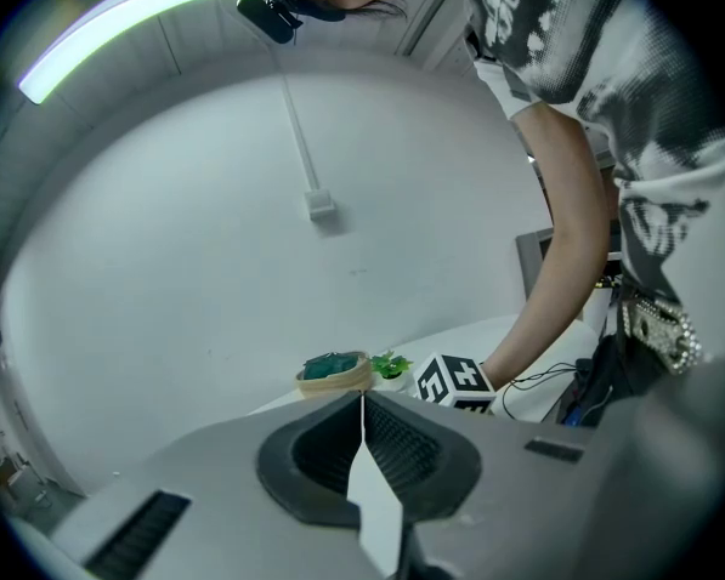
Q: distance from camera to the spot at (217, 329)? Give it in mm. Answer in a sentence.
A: From the lens, the spot at (217, 329) is about 513 mm away.
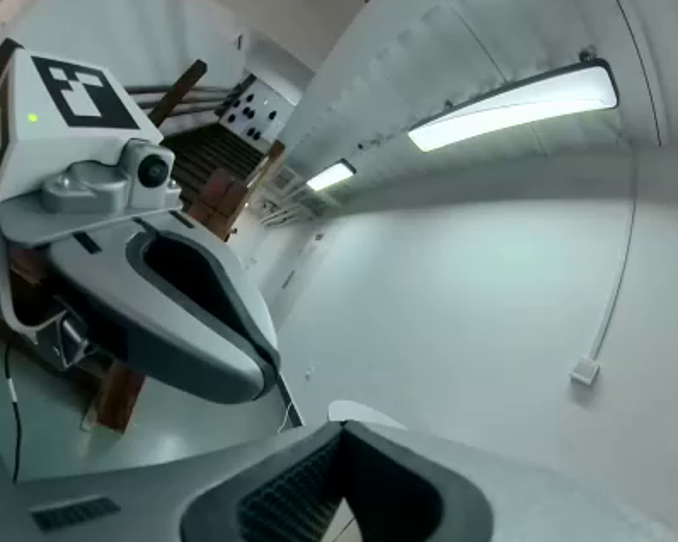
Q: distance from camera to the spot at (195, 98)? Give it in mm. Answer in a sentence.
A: From the lens, the spot at (195, 98) is about 3045 mm away.
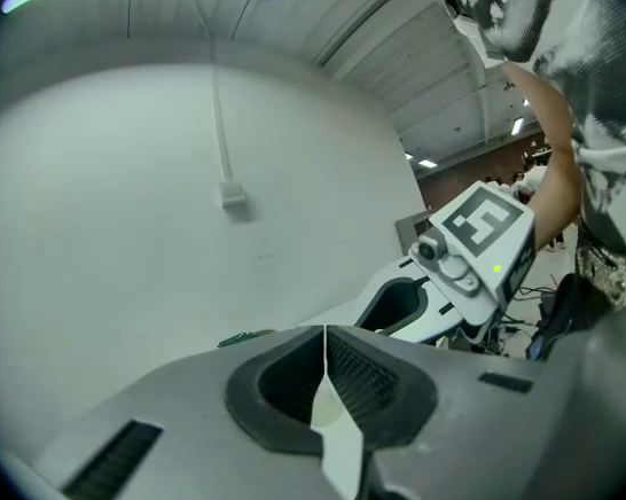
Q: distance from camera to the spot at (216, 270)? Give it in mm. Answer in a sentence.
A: From the lens, the spot at (216, 270) is about 577 mm away.
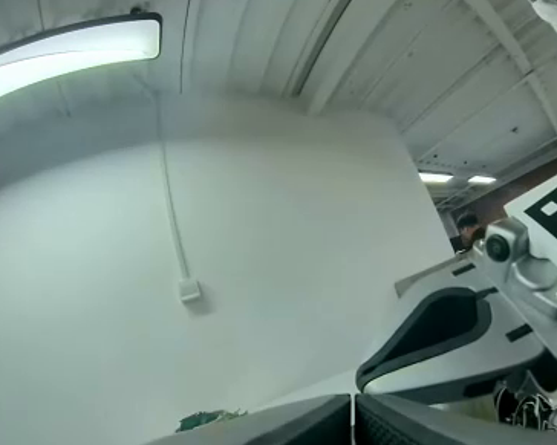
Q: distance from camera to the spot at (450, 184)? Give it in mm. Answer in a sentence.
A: From the lens, the spot at (450, 184) is about 3626 mm away.
